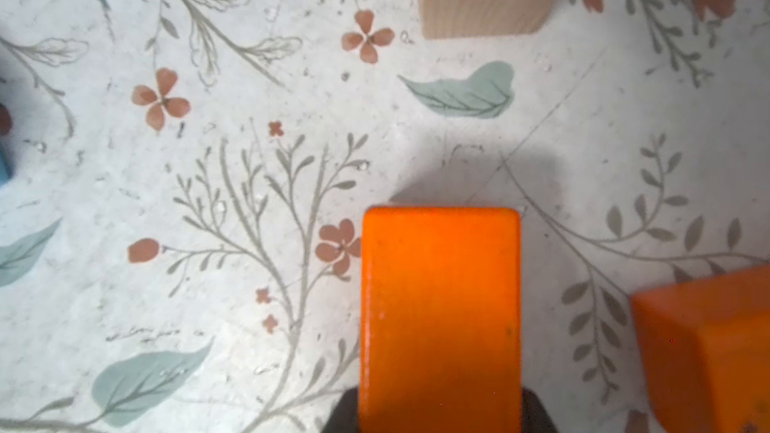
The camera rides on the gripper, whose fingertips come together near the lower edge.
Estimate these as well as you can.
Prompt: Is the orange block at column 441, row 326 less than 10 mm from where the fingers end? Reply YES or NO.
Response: NO

